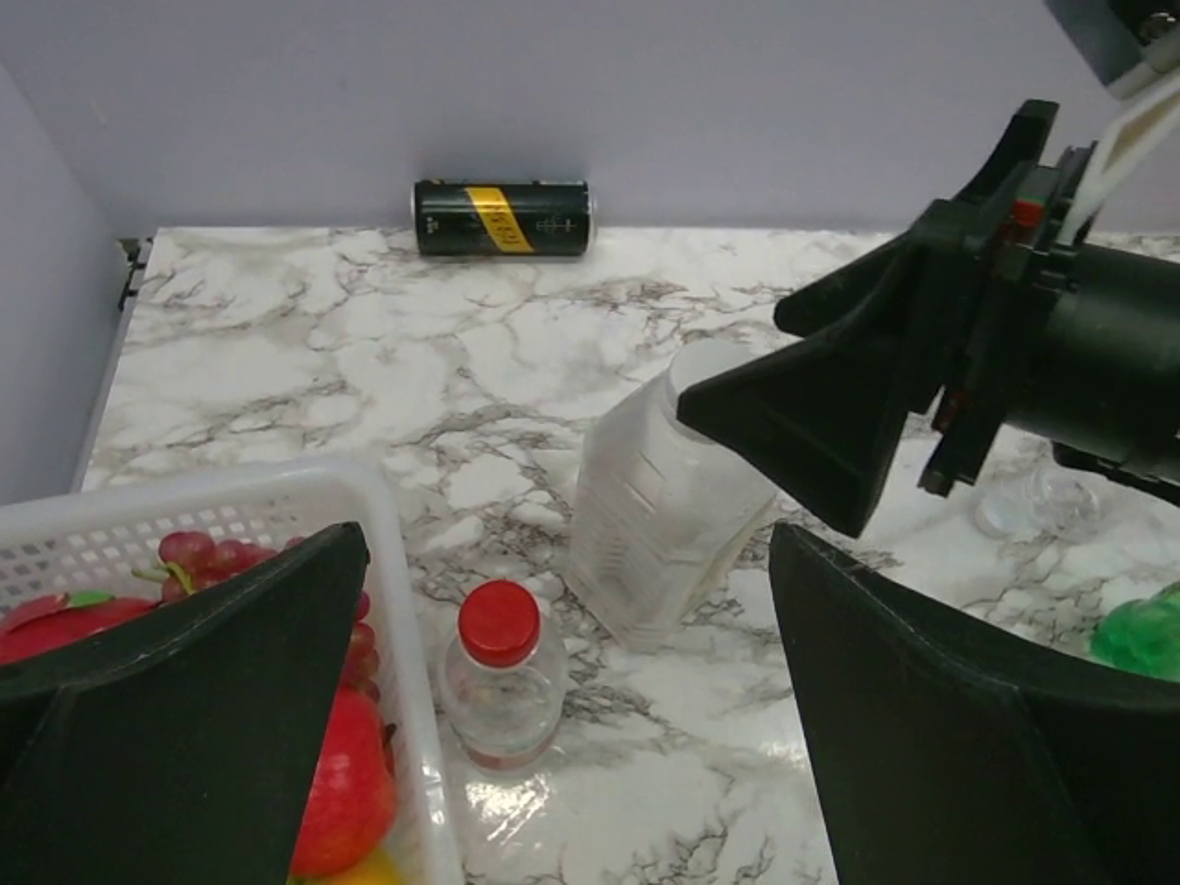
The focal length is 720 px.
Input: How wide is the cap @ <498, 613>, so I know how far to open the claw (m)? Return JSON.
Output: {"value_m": 0.031}
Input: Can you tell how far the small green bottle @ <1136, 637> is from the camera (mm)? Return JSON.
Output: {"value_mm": 441}
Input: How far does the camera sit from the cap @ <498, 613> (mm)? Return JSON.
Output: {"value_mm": 276}
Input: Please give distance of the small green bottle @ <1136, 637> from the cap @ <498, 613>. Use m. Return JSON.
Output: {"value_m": 0.410}
